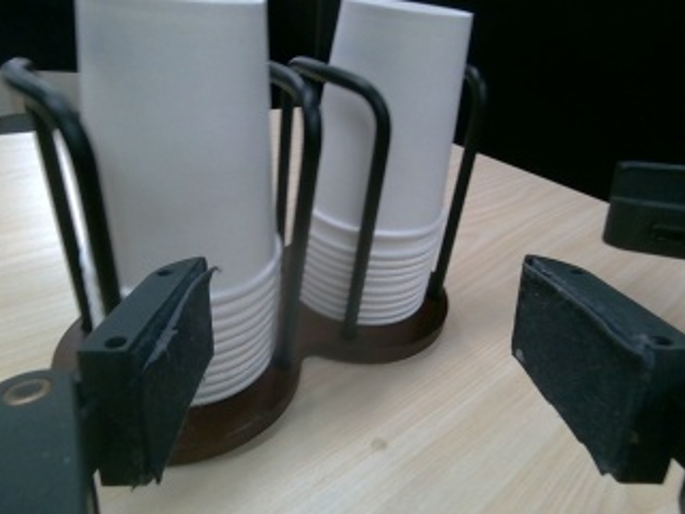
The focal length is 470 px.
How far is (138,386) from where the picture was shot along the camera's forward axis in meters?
0.065

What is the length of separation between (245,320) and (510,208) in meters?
0.320

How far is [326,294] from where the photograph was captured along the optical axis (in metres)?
0.230

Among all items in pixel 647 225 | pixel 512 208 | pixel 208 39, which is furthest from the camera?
pixel 512 208

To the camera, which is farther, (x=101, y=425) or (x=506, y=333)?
(x=506, y=333)

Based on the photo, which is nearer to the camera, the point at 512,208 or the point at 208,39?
the point at 208,39

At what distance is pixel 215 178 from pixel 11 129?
47.35 inches

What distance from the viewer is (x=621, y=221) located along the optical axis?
22.2 centimetres

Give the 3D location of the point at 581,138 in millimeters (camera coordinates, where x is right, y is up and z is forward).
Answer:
(522, 261, 1041)

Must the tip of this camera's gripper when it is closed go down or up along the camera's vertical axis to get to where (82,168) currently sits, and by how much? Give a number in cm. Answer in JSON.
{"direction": "up", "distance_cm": 3.0}

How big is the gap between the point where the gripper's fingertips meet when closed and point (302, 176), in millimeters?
58

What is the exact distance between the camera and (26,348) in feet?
0.679

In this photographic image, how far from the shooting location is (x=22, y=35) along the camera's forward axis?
795 mm

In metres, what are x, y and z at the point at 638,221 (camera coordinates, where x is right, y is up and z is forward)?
(0.135, 0.016, 0.218)

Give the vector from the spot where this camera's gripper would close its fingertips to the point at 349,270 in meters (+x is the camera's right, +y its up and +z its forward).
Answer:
(-0.001, 0.001, 0.105)

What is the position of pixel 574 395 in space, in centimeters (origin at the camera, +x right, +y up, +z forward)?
(4.0, -2.4, 8.3)

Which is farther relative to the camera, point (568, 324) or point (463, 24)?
point (463, 24)

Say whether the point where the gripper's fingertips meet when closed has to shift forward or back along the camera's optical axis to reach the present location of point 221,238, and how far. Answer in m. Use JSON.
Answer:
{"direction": "forward", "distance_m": 0.039}

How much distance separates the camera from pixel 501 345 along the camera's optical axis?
0.848 feet

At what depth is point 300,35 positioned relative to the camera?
143.0 cm

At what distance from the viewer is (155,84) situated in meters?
0.122

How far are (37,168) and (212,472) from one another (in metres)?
0.324

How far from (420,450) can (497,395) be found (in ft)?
0.183

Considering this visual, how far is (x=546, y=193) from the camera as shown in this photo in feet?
1.554

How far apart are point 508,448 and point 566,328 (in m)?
0.138

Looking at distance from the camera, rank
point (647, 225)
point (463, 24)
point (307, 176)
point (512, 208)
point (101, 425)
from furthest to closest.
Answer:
point (512, 208) → point (647, 225) → point (463, 24) → point (307, 176) → point (101, 425)

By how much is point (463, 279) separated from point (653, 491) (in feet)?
0.495
